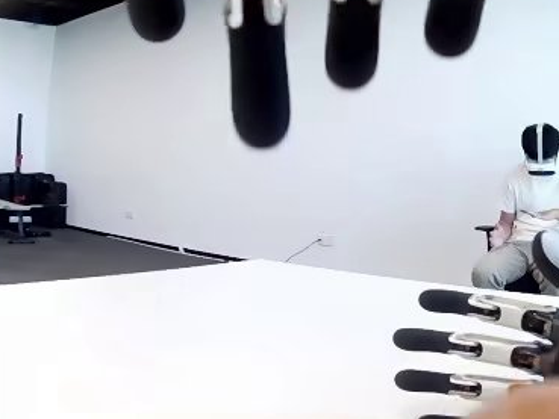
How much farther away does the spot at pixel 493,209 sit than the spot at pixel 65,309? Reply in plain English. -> Around 2.95 metres, I think.
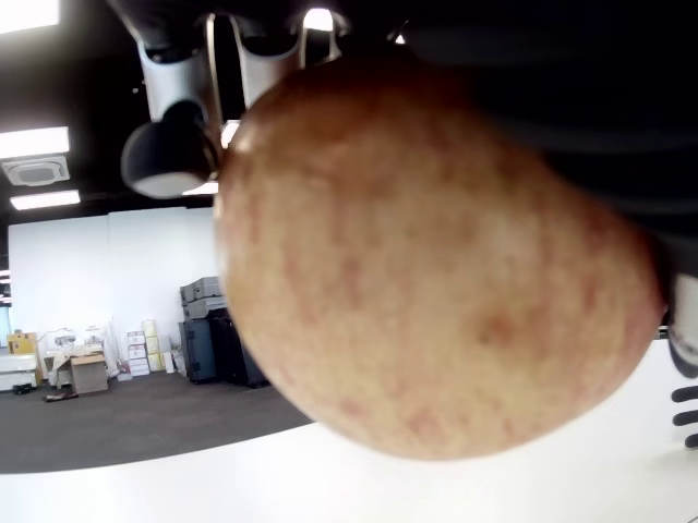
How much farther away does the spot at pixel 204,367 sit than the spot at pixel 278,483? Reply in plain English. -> Around 4.57 metres, I think.
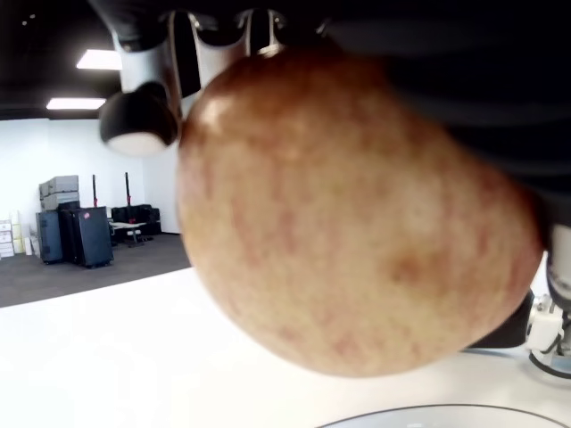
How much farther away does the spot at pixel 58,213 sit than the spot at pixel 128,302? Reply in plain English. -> Around 3.87 metres, I think.
